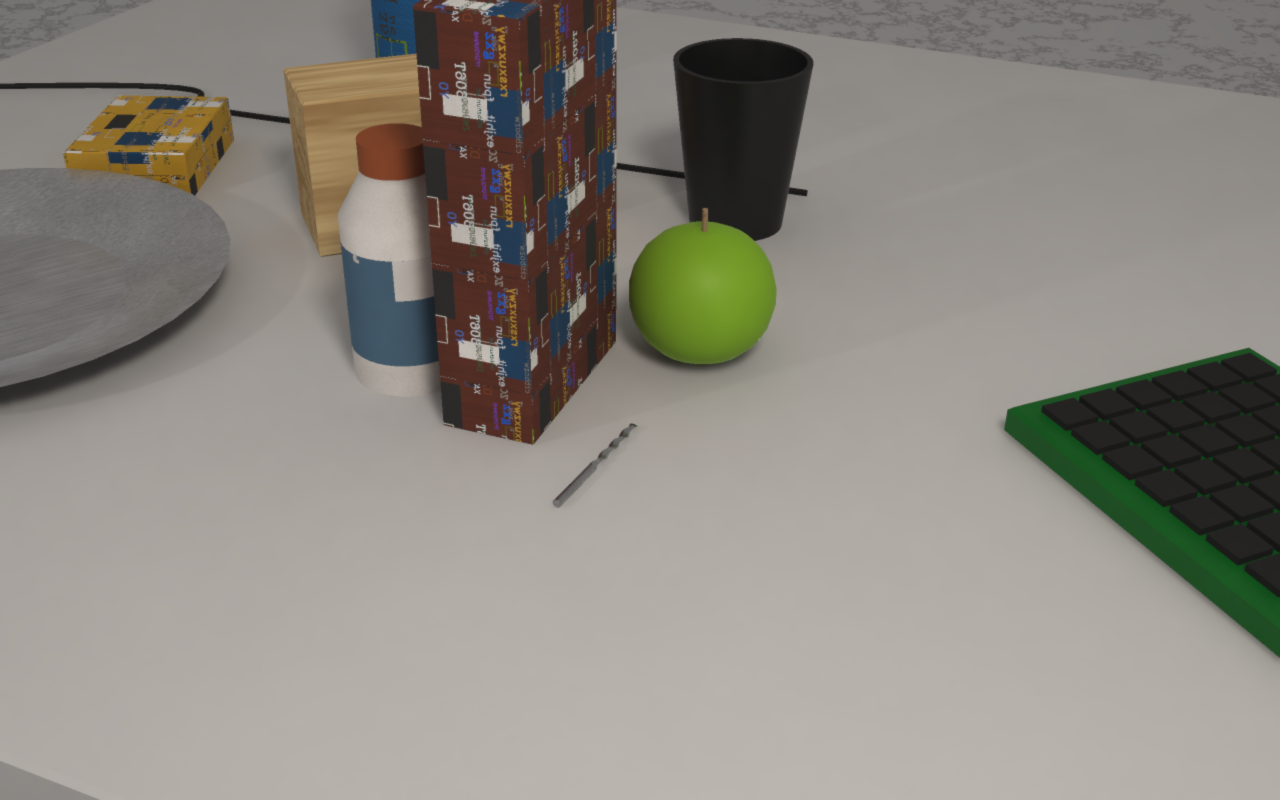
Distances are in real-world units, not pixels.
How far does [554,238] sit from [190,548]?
7.15 inches

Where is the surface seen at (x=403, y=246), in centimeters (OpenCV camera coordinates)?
(-9.6, -6.3, 59.3)

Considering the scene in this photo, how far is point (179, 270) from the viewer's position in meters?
0.703

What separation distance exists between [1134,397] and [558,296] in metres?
0.241

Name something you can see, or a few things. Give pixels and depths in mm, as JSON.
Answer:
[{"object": "bottle", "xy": [390, 264], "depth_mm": 597}, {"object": "box", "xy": [156, 139], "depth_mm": 806}]

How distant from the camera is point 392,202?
590mm

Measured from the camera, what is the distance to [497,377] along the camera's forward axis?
587 mm

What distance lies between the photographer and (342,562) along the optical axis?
0.531 metres

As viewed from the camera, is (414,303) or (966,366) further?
(966,366)

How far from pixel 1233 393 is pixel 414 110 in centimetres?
40.3

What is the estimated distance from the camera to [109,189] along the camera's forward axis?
777 mm

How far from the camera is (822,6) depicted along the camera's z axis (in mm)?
3564

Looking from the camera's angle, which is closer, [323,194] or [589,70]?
[589,70]

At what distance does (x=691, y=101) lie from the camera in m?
0.729

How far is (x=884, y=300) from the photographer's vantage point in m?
0.710

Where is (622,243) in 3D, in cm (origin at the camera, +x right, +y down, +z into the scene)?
(-0.9, -8.2, 76.3)

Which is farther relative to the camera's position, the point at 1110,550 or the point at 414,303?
the point at 414,303

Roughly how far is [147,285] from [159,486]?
6.42 inches
